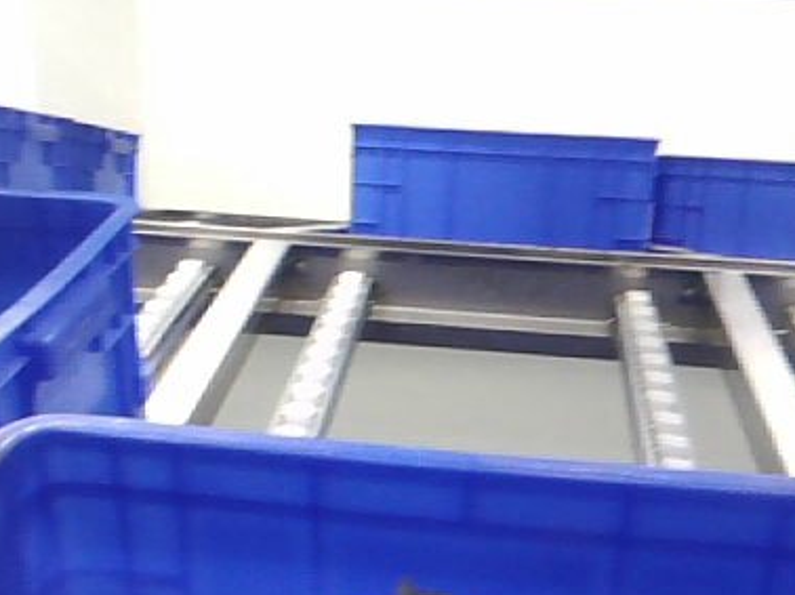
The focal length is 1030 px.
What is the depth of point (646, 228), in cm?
137.1
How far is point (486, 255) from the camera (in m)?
1.058
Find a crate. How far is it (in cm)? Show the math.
Position in the image: (449, 186)
Edges: (354, 179), (650, 195)
Size in the image = √((650 − 354)² + (195 − 179)²) = 296 px
Actual size ≈ 39.1 cm
Distance from the camera = focal length × actual size / size in the image = 1030 × 39.1 / 296 = 136.1 cm
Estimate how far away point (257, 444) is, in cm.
45.5
